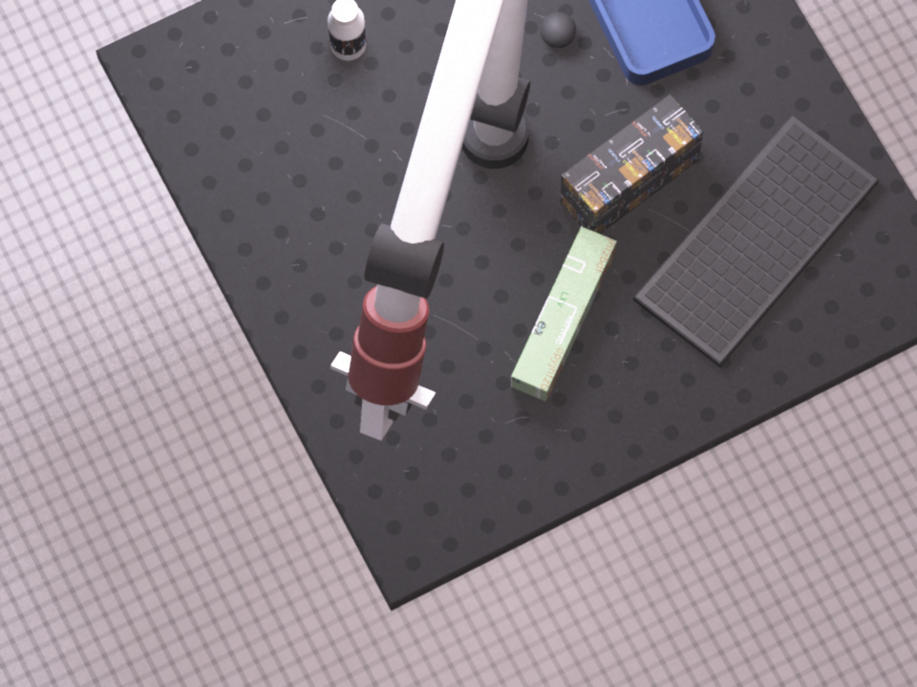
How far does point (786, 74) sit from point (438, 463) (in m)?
0.640

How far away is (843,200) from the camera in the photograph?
3965 millimetres

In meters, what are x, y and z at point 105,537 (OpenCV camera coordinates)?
(-0.484, 0.267, 4.615)

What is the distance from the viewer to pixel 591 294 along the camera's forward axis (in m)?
3.907

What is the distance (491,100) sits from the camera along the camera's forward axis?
386.1 centimetres

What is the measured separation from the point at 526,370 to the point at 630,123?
0.315m

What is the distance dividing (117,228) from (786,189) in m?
1.175

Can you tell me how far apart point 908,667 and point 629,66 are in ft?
3.362

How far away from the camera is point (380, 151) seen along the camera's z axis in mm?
4008

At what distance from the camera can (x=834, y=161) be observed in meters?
3.981

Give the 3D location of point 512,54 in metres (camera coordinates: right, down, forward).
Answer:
(0.061, -0.325, 3.786)

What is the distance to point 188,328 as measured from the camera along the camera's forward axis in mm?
4712

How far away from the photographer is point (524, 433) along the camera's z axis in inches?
153.27

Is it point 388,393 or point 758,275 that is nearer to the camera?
point 388,393

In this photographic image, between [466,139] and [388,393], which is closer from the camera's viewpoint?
[388,393]

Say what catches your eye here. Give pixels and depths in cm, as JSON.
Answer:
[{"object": "box", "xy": [564, 314], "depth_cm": 389.9}, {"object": "bottle", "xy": [347, 30], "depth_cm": 397.3}]

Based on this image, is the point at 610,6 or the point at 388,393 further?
the point at 610,6

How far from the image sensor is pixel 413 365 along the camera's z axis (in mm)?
3591
